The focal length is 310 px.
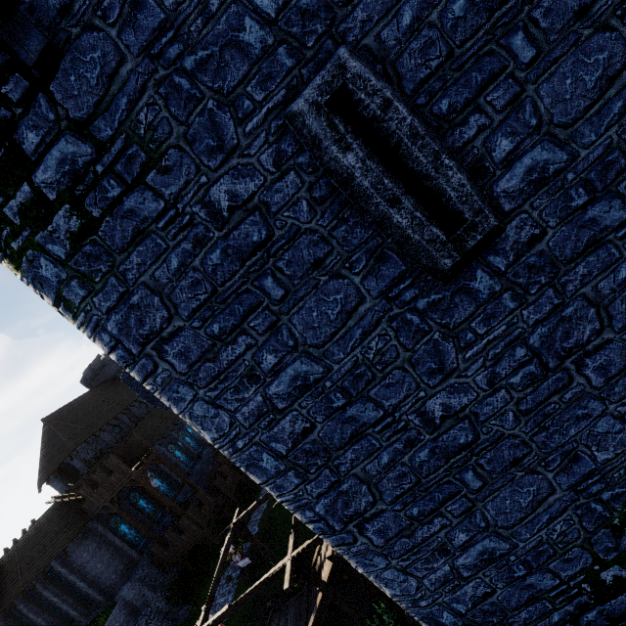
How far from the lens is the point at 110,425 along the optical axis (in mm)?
39281

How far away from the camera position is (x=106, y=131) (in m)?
3.41

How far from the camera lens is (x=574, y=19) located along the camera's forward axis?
3.04m

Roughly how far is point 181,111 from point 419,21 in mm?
2572

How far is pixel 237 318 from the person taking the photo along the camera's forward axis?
12.4 ft

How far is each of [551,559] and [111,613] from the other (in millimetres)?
33489

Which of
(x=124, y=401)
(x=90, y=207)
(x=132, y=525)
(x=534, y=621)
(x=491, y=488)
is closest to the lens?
(x=90, y=207)

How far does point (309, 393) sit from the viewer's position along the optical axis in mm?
3951

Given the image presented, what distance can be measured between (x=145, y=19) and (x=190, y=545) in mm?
34908

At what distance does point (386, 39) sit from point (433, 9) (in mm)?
508

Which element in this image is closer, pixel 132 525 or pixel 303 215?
pixel 303 215

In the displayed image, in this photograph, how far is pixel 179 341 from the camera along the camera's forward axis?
3873 mm

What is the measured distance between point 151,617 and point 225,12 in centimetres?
3662

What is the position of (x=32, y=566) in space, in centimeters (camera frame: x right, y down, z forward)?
(-2343, 2122, 2617)

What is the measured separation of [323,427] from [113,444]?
43808mm

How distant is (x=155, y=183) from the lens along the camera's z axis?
3500mm

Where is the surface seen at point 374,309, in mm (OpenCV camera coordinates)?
(723, -40, 3699)

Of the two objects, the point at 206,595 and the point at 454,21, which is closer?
the point at 454,21

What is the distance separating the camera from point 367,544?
14.4ft

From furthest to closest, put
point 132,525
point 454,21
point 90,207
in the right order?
point 132,525 → point 90,207 → point 454,21

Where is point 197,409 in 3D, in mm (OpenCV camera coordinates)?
(-1510, 1255, 4078)

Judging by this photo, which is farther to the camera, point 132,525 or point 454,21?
point 132,525

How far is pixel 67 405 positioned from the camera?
40.2m
